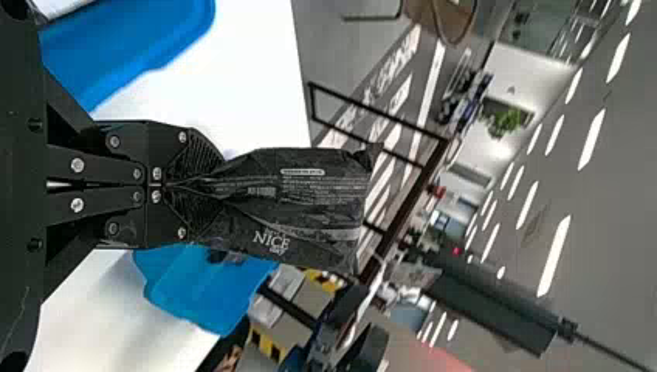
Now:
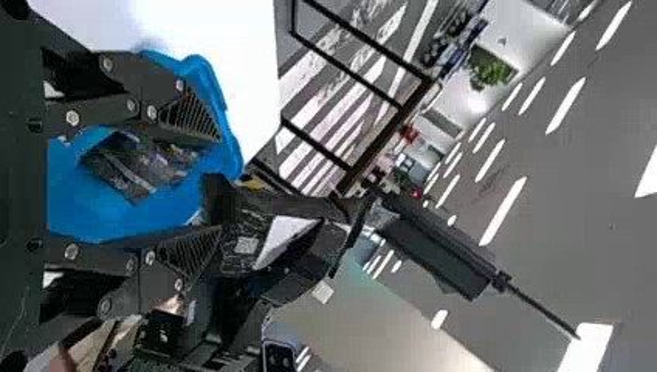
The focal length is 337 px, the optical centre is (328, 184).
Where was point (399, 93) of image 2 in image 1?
[419, 155]
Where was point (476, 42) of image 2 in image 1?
[485, 95]
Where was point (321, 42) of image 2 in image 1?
[340, 121]
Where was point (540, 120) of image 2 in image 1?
[568, 157]
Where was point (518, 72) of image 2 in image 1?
[534, 114]
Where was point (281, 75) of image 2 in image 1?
hidden
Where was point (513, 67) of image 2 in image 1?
[528, 111]
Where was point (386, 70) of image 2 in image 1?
[403, 136]
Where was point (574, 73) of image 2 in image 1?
[591, 107]
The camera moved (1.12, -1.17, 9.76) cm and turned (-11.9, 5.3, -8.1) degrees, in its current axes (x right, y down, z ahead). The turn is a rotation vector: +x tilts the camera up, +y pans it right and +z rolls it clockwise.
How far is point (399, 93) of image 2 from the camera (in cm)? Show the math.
Same point in image 1: (419, 155)
Lens distortion: small
Corrected for the turn = (419, 155) rotated by (11.9, -5.3, 8.1) degrees = (397, 95)
Shift in x = 397 - 399 = -2 px, too small to triangulate
Depth by eye ≈ 640.9 cm
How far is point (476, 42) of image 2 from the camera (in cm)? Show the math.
Same point in image 1: (485, 95)
Lens distortion: small
Corrected for the turn = (485, 95) rotated by (11.9, -5.3, 8.1) degrees = (474, 43)
Shift in x = 474 - 476 = -2 px, too small to triangulate
Depth by eye ≈ 864.5 cm
